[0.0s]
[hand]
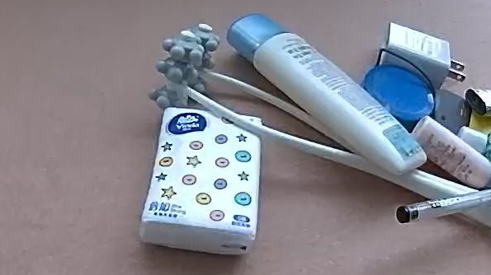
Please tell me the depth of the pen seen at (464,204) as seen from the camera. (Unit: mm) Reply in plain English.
From the look of it, the pen seen at (464,204) is 243 millimetres from the camera.

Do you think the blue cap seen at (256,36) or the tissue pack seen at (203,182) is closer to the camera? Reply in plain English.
Of the blue cap seen at (256,36) and the tissue pack seen at (203,182), the shallower in depth is the tissue pack.

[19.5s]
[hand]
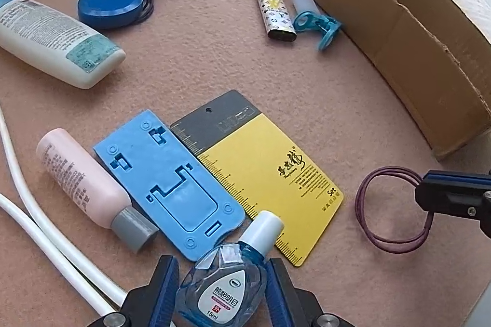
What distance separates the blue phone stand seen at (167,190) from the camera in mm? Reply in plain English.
The distance from the camera to the blue phone stand seen at (167,190) is 138 millimetres.

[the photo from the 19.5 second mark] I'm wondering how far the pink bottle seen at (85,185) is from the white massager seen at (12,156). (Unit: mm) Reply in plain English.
The white massager seen at (12,156) and the pink bottle seen at (85,185) are 53 millimetres apart.

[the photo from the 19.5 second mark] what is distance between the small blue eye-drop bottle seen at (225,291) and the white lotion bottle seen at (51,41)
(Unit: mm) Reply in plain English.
The direct distance between the small blue eye-drop bottle seen at (225,291) and the white lotion bottle seen at (51,41) works out to 164 millimetres.

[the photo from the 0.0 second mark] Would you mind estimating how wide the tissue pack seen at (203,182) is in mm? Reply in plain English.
Measured across, the tissue pack seen at (203,182) comes to 54 millimetres.

